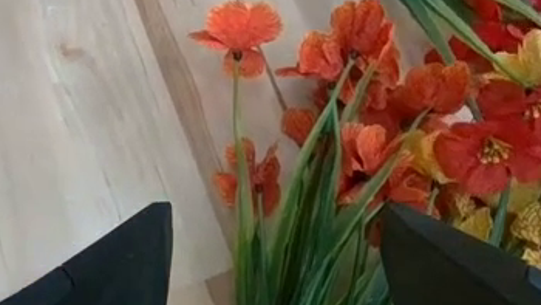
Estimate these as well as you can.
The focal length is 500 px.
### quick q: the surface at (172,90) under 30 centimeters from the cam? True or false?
True

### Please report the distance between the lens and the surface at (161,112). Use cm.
Approx. 20.7 centimeters

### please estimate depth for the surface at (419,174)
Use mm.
Approx. 186 millimeters

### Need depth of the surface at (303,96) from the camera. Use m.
Approx. 0.222 meters

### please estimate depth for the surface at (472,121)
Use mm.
Approx. 194 millimeters

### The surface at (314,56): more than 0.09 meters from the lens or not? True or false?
True

